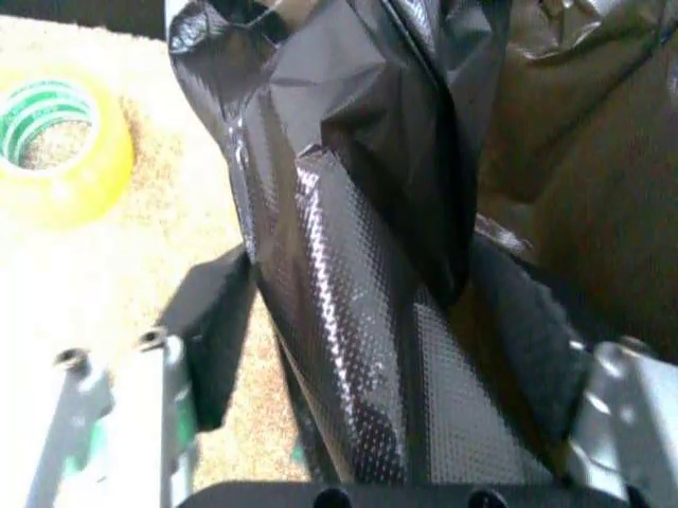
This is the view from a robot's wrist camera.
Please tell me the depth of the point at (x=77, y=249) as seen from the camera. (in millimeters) 330
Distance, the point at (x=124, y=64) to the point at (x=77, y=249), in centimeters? 17.6
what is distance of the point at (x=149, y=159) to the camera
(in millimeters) 375
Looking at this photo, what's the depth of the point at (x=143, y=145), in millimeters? 377
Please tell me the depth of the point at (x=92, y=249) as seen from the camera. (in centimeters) 33.4
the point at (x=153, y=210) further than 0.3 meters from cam Yes.
